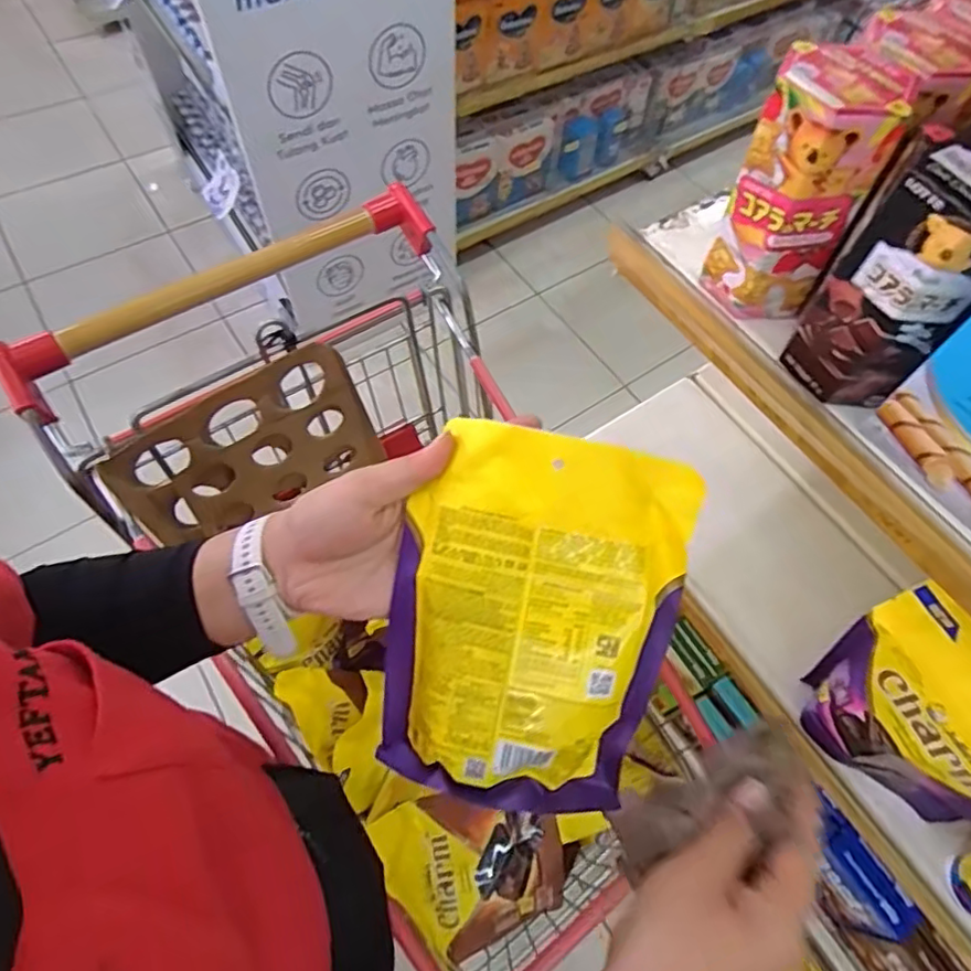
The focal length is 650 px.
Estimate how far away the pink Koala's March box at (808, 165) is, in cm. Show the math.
Edge pixels: (862, 50), (749, 318)
Real size ~ 15.6 cm
Size in pixels = sqrt((862 - 749)**2 + (318 - 50)**2) = 291 px
Depth = focal length * real size / size in pixels = 650 * 15.6 / 291 = 34.8 cm
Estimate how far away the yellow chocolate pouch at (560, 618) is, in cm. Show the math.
Edge pixels: (568, 436), (483, 805)
Real size ~ 20.7 cm
Size in pixels = sqrt((568 - 483)**2 + (805 - 436)**2) = 379 px
Depth = focal length * real size / size in pixels = 650 * 20.7 / 379 = 35.5 cm
